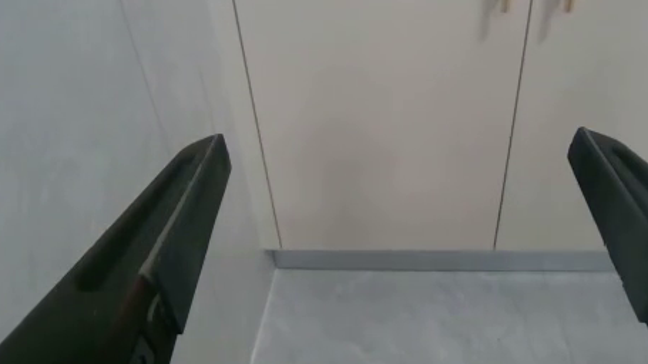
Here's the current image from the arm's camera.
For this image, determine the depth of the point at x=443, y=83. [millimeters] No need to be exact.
664 mm.
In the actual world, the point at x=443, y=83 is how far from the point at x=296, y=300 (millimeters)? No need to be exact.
514 mm.
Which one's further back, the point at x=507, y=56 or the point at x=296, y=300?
The point at x=296, y=300.
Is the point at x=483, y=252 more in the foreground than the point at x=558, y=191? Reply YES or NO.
NO.
